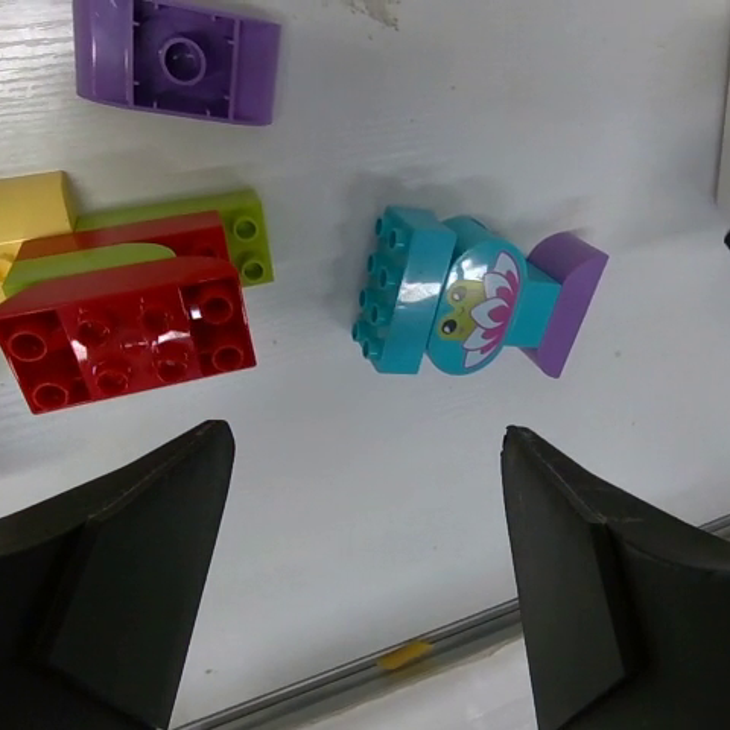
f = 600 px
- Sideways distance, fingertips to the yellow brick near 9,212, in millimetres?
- 116mm left.
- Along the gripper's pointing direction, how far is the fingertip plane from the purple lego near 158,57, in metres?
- 0.104m.
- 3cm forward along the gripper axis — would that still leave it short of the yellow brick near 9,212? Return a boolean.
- True
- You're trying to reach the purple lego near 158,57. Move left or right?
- Left.
